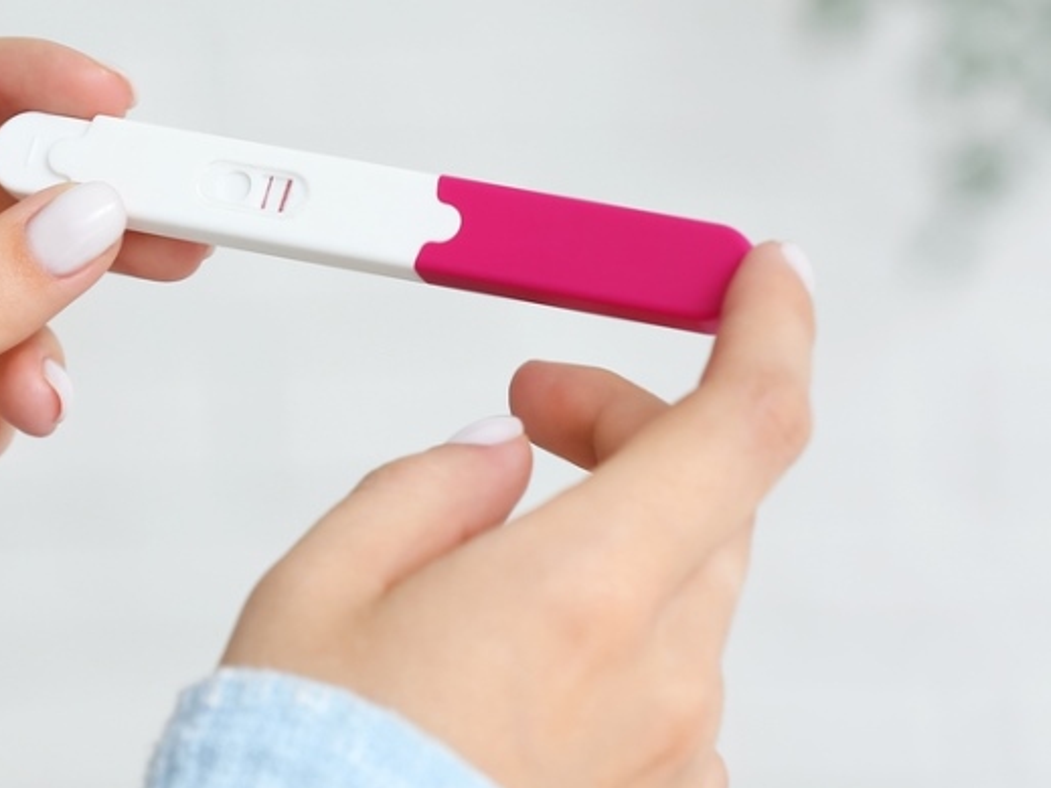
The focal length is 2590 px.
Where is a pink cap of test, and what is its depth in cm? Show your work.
Position in the image: (586, 258)
Edges: (428, 246), (732, 278)
Span in the image = √((732 - 428)² + (278 - 246)²) = 306 px
Physical span ≈ 5.2 cm
Depth = focal length × physical span / span in the image = 2590 × 5.2 / 306 = 44.0 cm
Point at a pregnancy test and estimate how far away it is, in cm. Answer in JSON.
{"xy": [385, 221], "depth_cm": 45.3}
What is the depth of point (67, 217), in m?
0.449
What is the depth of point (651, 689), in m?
0.387
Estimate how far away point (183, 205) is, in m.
0.463
